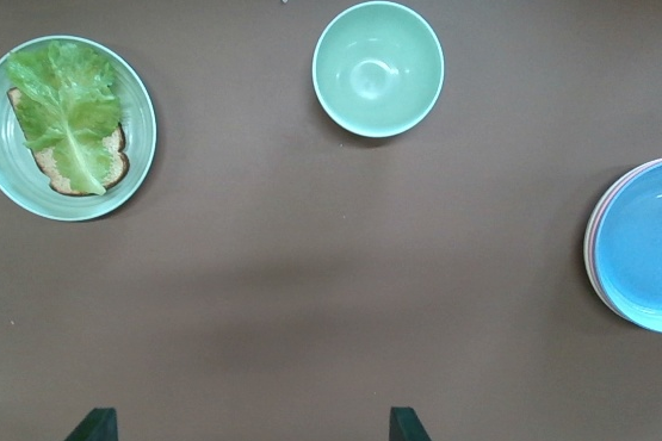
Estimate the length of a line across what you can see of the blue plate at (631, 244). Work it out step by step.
True span ≈ 15.8 cm
Edge pixels: (628, 181), (628, 318)
Span in pixels = 318 - 181 = 137 px
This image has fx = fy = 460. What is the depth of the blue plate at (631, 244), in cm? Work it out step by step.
Distance = focal length · true span / span in pixels = 460 · 15.8 / 137 = 53.1 cm
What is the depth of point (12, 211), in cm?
53.8
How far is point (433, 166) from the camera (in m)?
0.533
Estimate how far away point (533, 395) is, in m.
0.567
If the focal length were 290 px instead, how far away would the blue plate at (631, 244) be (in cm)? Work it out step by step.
Distance = focal length · true span / span in pixels = 290 · 15.8 / 137 = 33.4 cm
